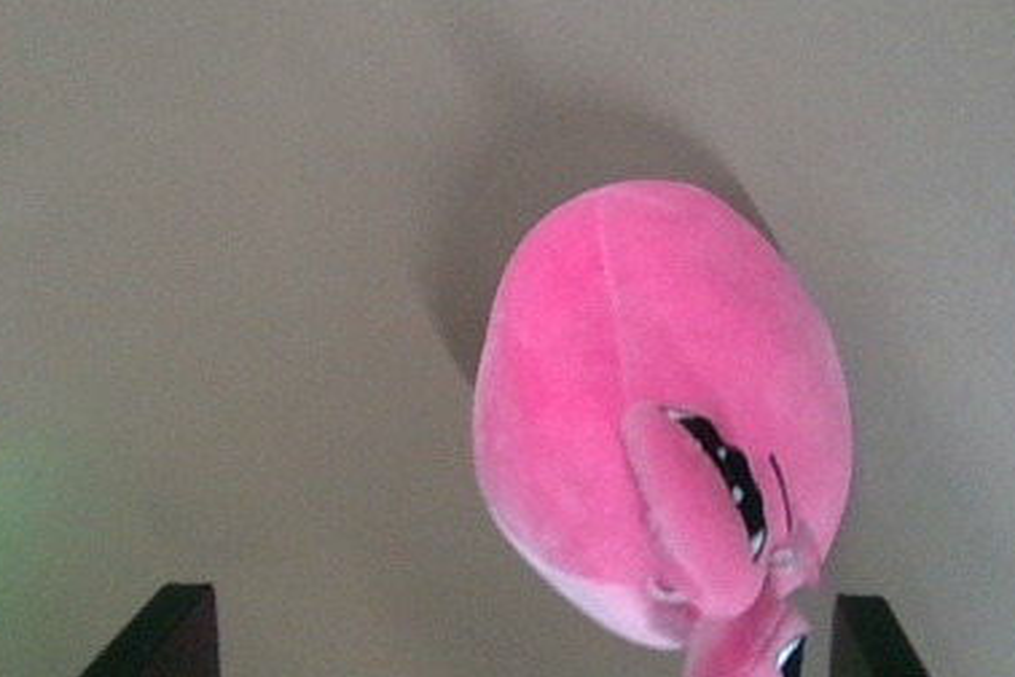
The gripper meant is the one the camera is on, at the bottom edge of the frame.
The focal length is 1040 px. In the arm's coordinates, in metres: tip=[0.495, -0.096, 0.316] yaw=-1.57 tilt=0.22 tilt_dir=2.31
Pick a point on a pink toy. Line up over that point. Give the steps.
Pink toy: pixel (664, 415)
Where the gripper would land: (646, 333)
Error right in the image ≈ 0.009 m
Error up in the image ≈ -0.012 m
Image right, in the arm's axes = (cos(yaw), sin(yaw)) = (cos(-1.57), sin(-1.57)) = (0.001, -1.000)
Image up, in the arm's axes = (-sin(yaw), cos(yaw)) = (1.000, 0.001)
Move = error right × image right + error up × image up = 0.009 × (0.001, -1.000) + (-0.012) × (1.000, 0.001) = (-0.012, -0.009) m
Goal = tip + move = (0.495, -0.096) + (-0.012, -0.009) = (0.483, -0.105) m
Distance to move = √((-0.012)² + (-0.009)²) = 0.015 m
Lined up before the move (within 0.02 m)? 0.015 < 0.02, so yes
